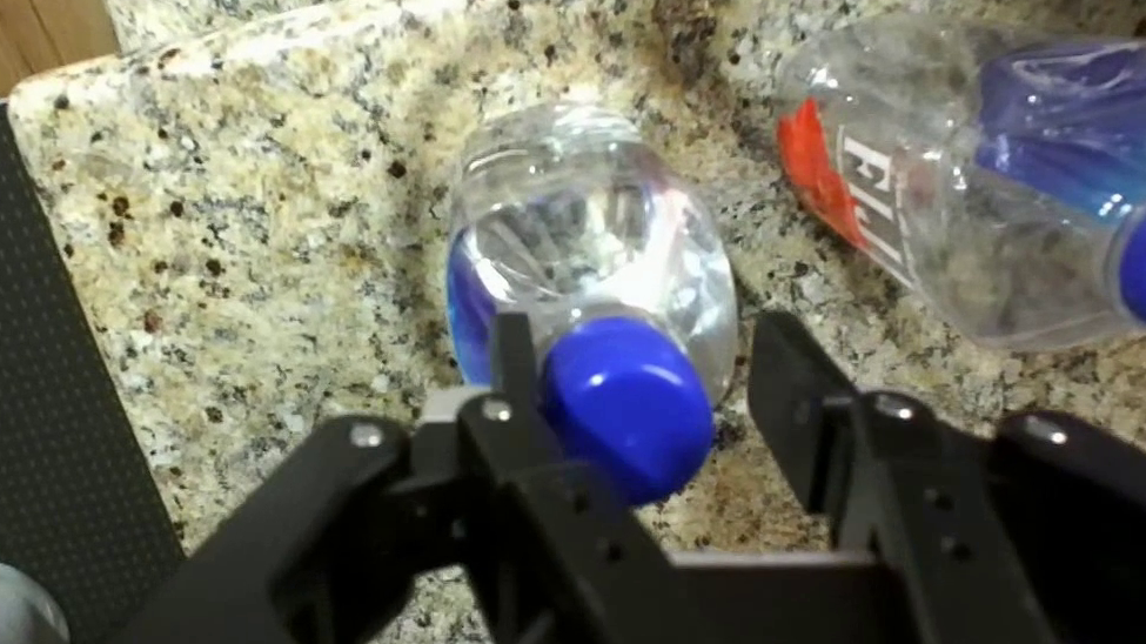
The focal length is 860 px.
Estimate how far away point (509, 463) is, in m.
0.113
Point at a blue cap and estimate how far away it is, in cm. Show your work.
Location: (628, 413)
Endpoints: (553, 344), (702, 463)
Size in the image = √((702 - 553)² + (463 - 344)²) = 191 px
Actual size ≈ 3.3 cm
Distance = focal length · actual size / size in the image = 860 · 3.3 / 191 = 14.9 cm
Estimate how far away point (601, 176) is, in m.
0.192
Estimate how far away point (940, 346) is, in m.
0.329
